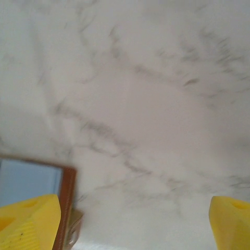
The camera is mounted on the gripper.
To line the gripper up with the holder seen at x=68, y=208, it needs to move 6.6 cm to the left.
From the viewpoint of this photo, the holder seen at x=68, y=208 is 20.3 cm away.
